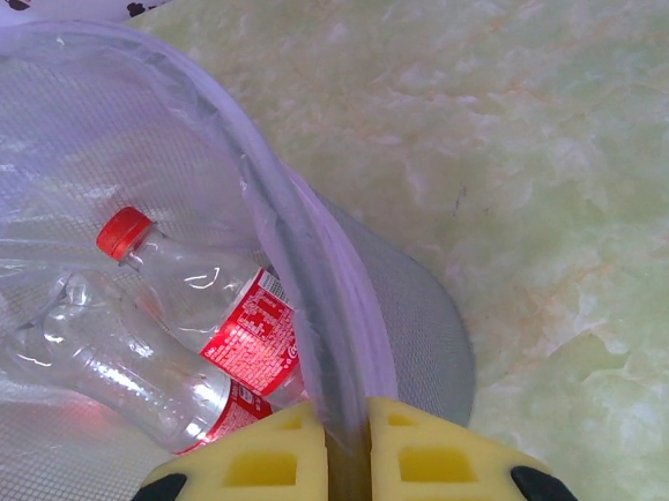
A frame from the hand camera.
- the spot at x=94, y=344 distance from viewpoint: 10.2 in.
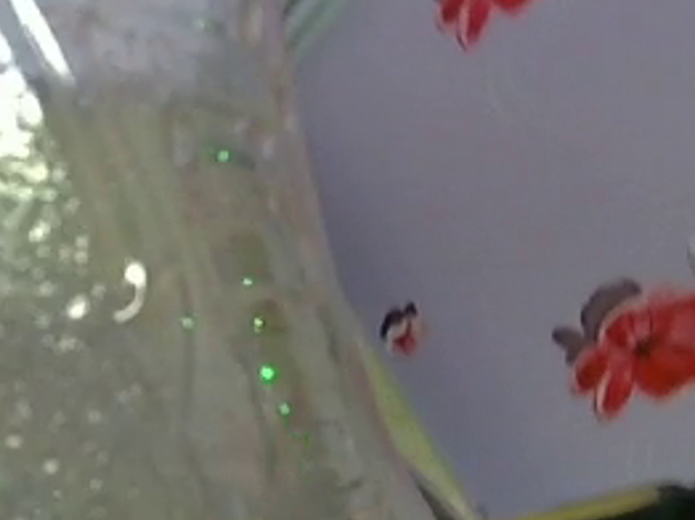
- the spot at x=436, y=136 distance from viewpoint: 31.5 in.
